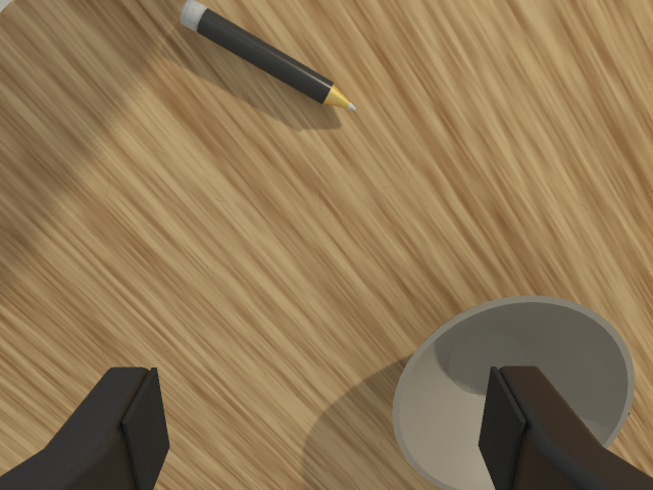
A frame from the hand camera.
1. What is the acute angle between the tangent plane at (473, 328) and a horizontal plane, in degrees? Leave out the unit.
40
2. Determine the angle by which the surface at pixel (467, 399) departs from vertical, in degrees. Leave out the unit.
51
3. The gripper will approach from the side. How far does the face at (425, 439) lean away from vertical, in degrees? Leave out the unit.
41
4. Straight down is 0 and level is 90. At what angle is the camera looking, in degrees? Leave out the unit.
19
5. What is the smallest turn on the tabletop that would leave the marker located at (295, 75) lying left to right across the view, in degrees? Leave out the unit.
29
